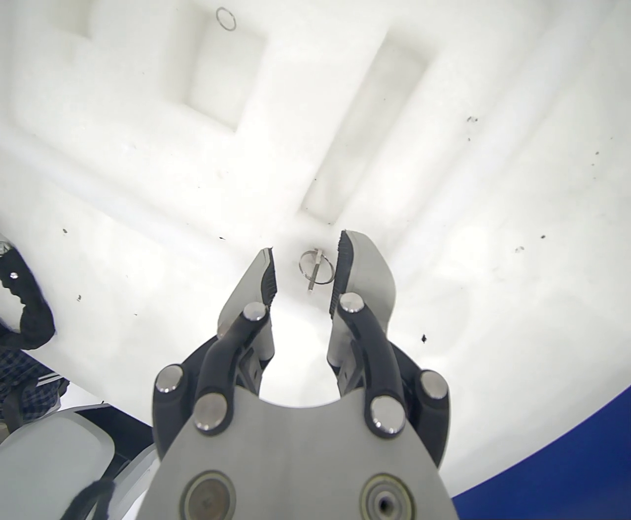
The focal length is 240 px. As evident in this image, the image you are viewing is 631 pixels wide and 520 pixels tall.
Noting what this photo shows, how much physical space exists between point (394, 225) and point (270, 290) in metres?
0.073

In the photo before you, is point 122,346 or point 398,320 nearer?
point 398,320

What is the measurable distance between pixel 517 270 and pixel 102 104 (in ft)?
0.931

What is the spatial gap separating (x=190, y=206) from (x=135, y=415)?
0.406 meters

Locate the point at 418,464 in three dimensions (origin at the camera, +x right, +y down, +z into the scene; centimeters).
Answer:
(2.5, 4.9, 4.9)

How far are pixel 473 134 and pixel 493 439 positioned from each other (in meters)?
0.302

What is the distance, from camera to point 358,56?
3.98 inches

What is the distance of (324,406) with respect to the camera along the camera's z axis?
0.061 metres

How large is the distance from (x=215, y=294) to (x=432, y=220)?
0.186 m

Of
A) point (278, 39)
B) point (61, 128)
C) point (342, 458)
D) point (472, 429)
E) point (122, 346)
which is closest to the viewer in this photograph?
point (342, 458)

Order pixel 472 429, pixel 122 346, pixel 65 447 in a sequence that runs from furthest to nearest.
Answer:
pixel 65 447, pixel 122 346, pixel 472 429

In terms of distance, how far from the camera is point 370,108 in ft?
0.357

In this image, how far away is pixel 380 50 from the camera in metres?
0.099

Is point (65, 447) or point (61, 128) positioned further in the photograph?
point (65, 447)

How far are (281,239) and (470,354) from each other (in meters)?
0.183

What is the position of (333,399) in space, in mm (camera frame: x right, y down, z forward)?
(26, 156, 240)

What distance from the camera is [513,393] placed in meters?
0.194

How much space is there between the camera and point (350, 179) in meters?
0.122

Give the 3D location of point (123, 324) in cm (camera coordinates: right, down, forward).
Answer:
(-21.2, 8.7, 26.1)

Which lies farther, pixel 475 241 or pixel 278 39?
pixel 475 241

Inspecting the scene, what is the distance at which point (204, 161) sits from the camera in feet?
0.437

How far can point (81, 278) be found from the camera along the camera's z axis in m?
0.245

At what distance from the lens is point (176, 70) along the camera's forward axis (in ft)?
0.386
